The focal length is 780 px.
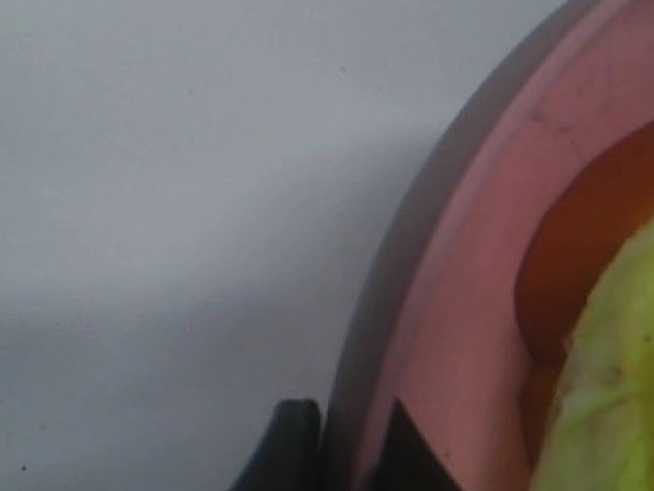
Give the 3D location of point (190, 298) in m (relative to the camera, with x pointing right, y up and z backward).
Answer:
(-0.046, -0.018, -0.265)

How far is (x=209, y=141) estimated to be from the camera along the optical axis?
0.855ft

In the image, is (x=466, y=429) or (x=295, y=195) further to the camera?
(x=295, y=195)

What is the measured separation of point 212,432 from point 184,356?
0.097ft

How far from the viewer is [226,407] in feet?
0.902

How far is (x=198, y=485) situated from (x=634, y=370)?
189 millimetres

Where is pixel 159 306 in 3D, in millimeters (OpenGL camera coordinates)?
(-56, -20, -261)

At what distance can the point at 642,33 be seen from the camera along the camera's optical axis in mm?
138

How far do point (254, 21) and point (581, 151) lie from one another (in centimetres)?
15.4

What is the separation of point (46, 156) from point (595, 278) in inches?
6.96

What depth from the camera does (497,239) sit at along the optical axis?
134mm

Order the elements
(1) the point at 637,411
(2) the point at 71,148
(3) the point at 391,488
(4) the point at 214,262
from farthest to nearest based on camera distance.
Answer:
(4) the point at 214,262 → (2) the point at 71,148 → (1) the point at 637,411 → (3) the point at 391,488

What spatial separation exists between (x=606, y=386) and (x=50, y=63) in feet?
0.619

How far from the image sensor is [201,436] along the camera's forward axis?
27.2 centimetres

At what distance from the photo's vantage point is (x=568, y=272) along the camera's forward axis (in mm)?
130

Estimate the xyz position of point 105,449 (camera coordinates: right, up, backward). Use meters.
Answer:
(-0.073, -0.067, -0.259)

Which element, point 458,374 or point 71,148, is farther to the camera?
point 71,148

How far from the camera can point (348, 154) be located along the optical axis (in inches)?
11.10

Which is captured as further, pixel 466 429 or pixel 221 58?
pixel 221 58

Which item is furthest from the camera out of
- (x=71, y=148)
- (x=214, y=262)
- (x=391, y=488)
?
(x=214, y=262)

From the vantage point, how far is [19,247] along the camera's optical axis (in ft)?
0.793

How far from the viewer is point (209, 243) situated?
0.265 meters
